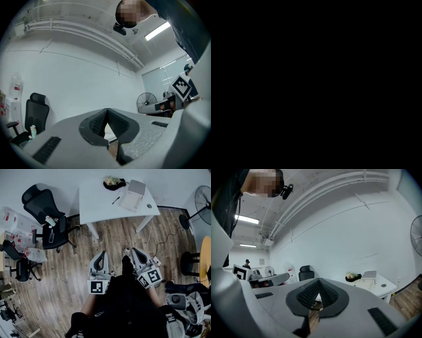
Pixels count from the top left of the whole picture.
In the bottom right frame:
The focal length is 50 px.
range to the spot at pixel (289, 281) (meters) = 1.5
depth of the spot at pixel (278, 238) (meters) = 2.8
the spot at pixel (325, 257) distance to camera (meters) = 1.2
